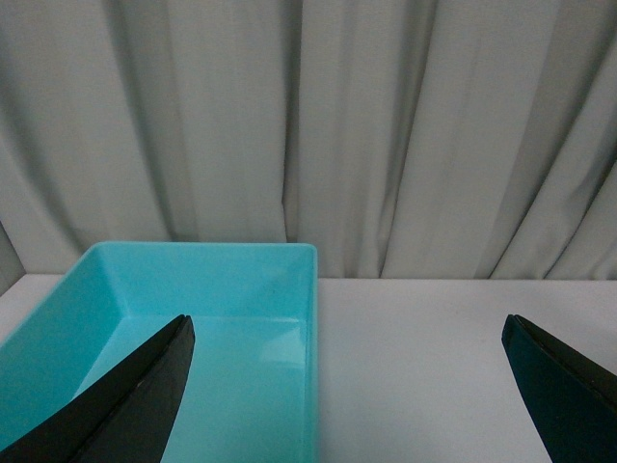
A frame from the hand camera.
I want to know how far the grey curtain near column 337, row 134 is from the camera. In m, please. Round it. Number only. 0.41
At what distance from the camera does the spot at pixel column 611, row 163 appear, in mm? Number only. 441
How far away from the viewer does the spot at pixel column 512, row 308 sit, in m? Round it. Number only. 0.49
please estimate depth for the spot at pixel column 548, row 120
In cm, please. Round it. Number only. 41
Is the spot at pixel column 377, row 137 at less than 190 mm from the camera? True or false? False.
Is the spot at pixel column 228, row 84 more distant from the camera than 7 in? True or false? True.
